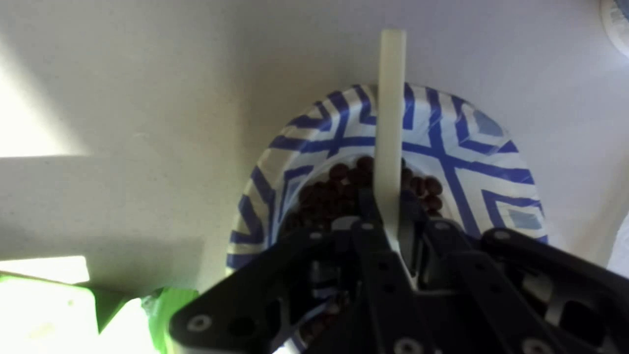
<question>camera to the dark brown coffee beans at pixel (327, 197) distance pls
Report lengths in m. Digits only.</question>
<answer>0.17</answer>
<question>camera to the white spoon at pixel (390, 123) distance pls
Report lengths in m. Digits only.</question>
<answer>0.15</answer>
<question>camera to the surface at (75, 172) distance pls
Report lengths in m. Digits only.</question>
<answer>0.15</answer>
<question>camera to the surface at (90, 208) distance pls
Report lengths in m. Digits only.</question>
<answer>0.15</answer>
<question>camera to the surface at (503, 309) distance pls
Report lengths in m. Digits only.</question>
<answer>0.08</answer>
<question>camera to the surface at (118, 333) distance pls
Report lengths in m. Digits only.</question>
<answer>0.14</answer>
<question>Which of the two, the surface at (174, 315) or the surface at (227, 71), is further from the camera?</question>
<answer>surface at (227, 71)</answer>
<question>In this picture, how far from the camera is the surface at (578, 90) (m)? Digits only.</question>
<answer>0.23</answer>
